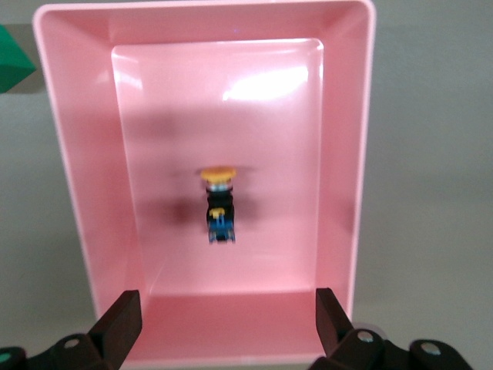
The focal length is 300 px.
Query: Is the pink tray seen at x=343, y=154 on the left or right of the gripper as seen in the photo?
Result: right
Query: What vertical jog, in the end effector's frame, puts the fingertips in line with the pink tray seen at x=343, y=154, in cm?
Result: 7.6 up
Query: how far forward along the tool axis is the pink tray seen at x=343, y=154 relative to the finger tips
Measure in cm. Leave out the unit.
Result: 11.9
